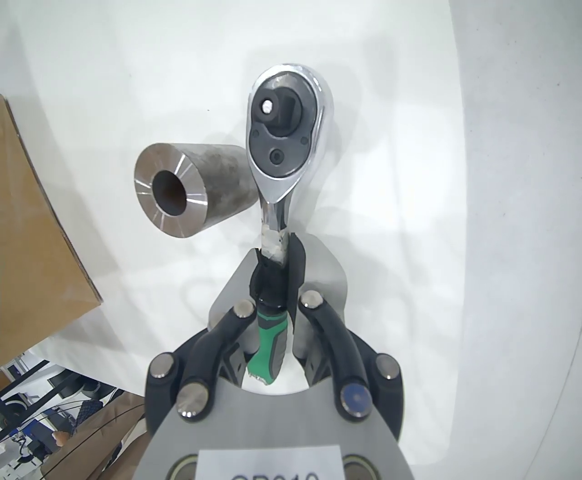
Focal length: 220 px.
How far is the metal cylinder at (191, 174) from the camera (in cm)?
8.6
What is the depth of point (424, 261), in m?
0.12
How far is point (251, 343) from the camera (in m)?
0.09
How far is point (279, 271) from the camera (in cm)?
11.4
